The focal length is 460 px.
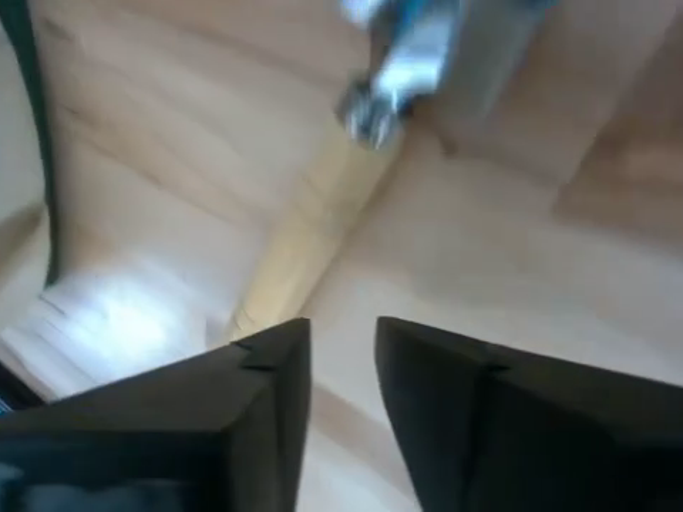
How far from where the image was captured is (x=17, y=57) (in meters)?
0.143

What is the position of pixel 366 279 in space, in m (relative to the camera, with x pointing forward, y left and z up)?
(0.132, -0.007, -0.007)

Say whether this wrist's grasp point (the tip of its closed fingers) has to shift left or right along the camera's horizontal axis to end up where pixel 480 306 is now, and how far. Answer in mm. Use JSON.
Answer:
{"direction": "right", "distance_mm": 34}

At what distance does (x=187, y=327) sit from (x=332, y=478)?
8.8cm

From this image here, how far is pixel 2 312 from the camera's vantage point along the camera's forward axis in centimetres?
17.1

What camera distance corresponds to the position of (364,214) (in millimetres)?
122

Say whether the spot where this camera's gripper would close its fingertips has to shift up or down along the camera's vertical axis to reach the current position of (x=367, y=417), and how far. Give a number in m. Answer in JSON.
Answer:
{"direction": "down", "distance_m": 0.036}

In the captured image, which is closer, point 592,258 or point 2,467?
point 2,467

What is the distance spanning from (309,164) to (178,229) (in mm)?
66

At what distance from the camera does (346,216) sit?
0.124m

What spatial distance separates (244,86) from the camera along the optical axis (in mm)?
121

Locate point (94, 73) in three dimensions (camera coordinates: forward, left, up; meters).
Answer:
(0.145, 0.081, 0.060)

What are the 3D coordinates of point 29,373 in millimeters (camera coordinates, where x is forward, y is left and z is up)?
(335, 242, -91)

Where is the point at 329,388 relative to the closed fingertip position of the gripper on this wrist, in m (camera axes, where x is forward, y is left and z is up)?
(0.055, 0.005, -0.027)

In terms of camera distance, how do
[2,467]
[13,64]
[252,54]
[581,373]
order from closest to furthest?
[2,467], [581,373], [252,54], [13,64]

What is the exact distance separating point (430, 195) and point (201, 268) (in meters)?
0.093

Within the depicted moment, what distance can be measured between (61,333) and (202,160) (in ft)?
0.628

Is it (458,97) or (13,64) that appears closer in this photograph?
(458,97)

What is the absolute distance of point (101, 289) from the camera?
21.2 centimetres

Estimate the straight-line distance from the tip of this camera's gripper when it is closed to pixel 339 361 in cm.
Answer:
4.8

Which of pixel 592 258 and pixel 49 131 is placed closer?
pixel 592 258

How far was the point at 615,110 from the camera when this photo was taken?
8.7 cm

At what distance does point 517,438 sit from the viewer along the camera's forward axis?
0.185 feet

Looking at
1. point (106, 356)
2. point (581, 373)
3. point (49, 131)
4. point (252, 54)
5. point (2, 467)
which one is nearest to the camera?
point (2, 467)

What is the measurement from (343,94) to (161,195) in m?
0.082

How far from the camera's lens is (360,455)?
17.5 centimetres

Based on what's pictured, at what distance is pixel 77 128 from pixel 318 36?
108 mm
